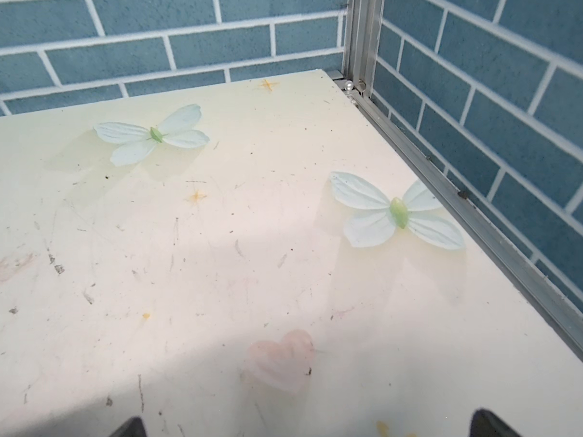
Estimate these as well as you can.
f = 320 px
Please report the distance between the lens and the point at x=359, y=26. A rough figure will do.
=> roughly 17 in
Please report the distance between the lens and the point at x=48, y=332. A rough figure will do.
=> roughly 8 in
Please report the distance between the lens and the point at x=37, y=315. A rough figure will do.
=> roughly 8 in
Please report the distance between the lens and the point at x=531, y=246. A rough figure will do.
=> roughly 11 in
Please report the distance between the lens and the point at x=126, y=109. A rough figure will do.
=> roughly 15 in
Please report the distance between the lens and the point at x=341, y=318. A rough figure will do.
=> roughly 8 in
